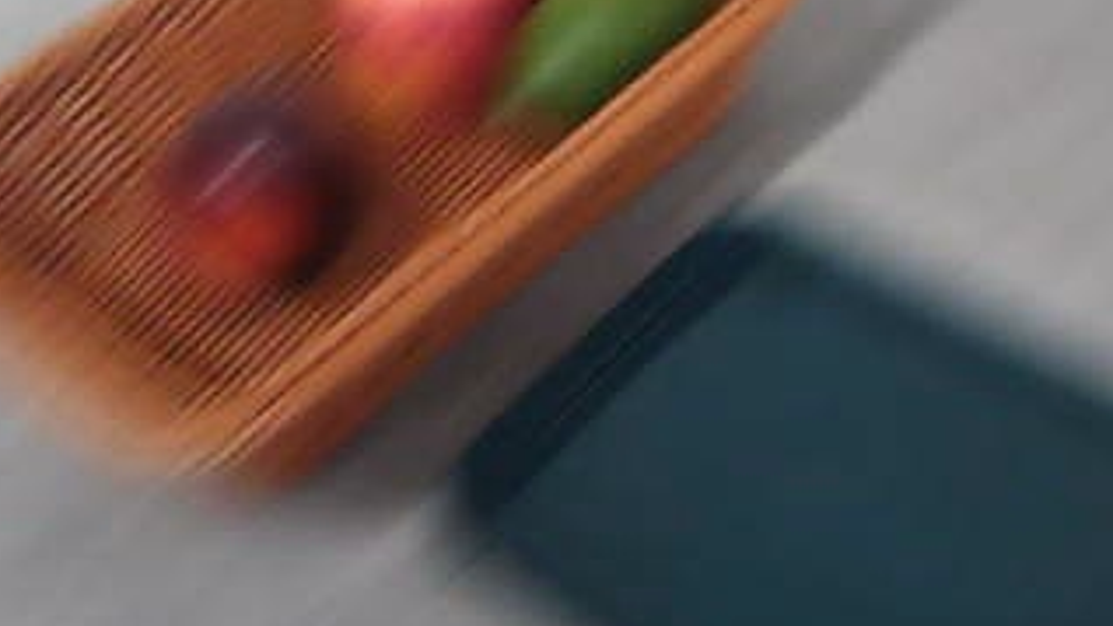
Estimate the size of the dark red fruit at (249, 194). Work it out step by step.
True span ≈ 5.9 cm
Edge pixels: (187, 132), (320, 266)
Span in pixels = √((320 - 187)² + (266 - 132)²) = 189 px
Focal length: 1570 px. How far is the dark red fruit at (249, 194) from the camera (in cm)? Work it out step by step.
Depth = focal length · true span / span in pixels = 1570 · 5.9 / 189 = 49.0 cm
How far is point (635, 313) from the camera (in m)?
0.52
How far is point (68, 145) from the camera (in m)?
0.55
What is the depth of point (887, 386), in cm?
48.8
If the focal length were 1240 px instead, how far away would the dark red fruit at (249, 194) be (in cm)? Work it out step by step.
Depth = focal length · true span / span in pixels = 1240 · 5.9 / 189 = 38.7 cm
